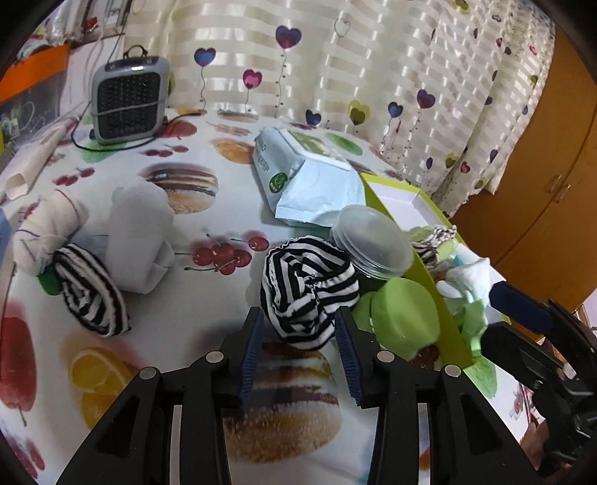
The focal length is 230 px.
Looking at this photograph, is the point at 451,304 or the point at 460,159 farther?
the point at 460,159

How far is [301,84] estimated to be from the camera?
455 mm

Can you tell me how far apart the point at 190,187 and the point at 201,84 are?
0.339 m

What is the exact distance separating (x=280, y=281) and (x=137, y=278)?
0.095 m

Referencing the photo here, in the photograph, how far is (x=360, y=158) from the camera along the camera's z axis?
44.9 cm

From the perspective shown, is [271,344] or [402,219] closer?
[271,344]

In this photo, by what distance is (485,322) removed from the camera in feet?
0.476

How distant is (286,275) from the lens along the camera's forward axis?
6.10 inches

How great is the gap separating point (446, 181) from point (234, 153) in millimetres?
907

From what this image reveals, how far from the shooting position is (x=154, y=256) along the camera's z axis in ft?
0.424

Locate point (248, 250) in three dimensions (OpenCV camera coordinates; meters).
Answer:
(-0.043, -0.002, 0.195)

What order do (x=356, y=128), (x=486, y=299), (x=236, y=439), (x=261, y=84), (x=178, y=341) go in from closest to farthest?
(x=236, y=439) → (x=178, y=341) → (x=486, y=299) → (x=261, y=84) → (x=356, y=128)

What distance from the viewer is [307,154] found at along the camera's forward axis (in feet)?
0.651

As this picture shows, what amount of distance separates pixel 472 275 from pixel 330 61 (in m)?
0.531

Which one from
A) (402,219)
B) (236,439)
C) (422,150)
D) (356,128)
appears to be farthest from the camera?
(422,150)

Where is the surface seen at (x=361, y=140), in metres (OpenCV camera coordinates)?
(0.170, -0.299, 0.543)

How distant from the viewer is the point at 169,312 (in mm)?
137

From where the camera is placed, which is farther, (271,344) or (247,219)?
(247,219)

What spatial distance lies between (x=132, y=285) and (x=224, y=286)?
2.74 inches

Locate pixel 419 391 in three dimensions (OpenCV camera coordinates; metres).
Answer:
(0.043, 0.048, 0.062)

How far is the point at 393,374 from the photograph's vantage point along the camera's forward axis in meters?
0.066

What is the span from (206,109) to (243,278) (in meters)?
0.428

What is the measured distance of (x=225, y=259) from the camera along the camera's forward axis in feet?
0.595
